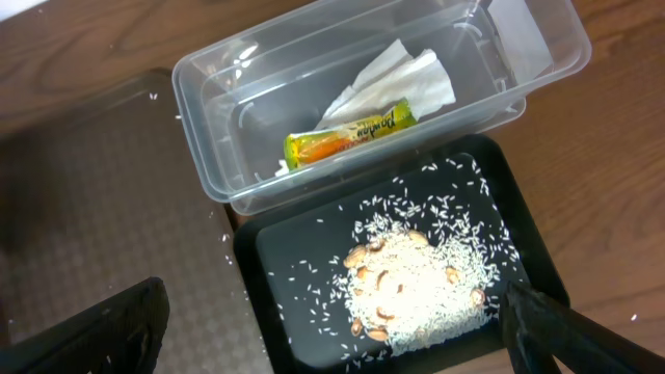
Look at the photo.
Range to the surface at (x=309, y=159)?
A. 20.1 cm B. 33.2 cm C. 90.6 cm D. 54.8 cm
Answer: B
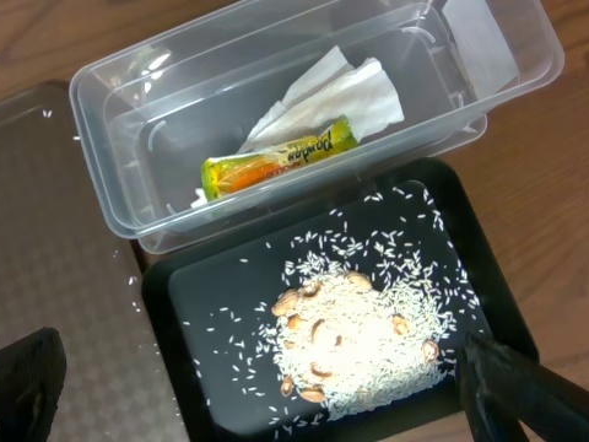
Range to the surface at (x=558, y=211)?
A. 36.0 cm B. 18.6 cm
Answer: A
